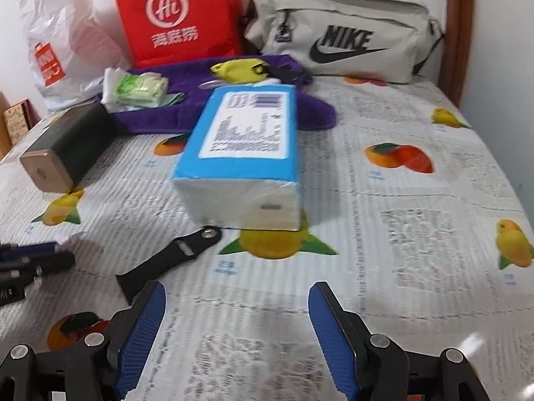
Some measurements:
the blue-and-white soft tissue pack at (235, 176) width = 0.086 m
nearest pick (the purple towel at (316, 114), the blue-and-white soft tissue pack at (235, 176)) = the blue-and-white soft tissue pack
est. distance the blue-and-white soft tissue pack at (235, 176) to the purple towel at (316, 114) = 0.180 m
